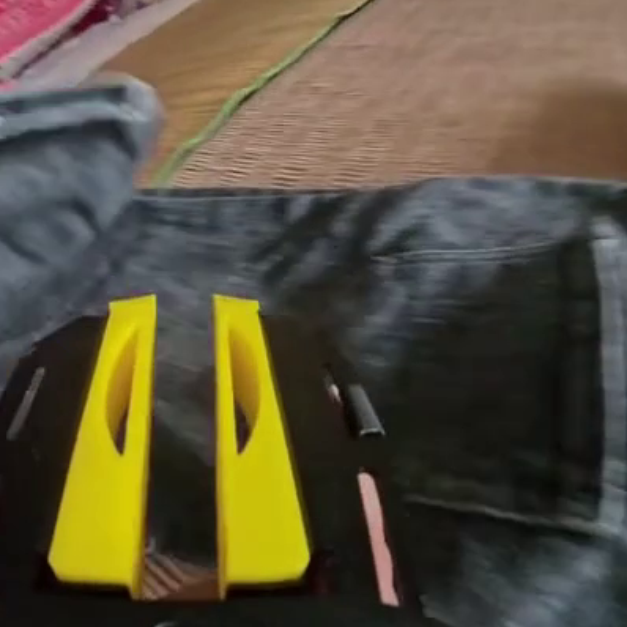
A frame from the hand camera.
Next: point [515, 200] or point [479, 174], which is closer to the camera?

Point [515, 200] is closer to the camera.

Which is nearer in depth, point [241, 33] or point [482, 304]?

Looks like point [482, 304].

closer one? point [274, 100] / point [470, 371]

point [470, 371]

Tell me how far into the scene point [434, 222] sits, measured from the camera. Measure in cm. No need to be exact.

That's 29 cm.

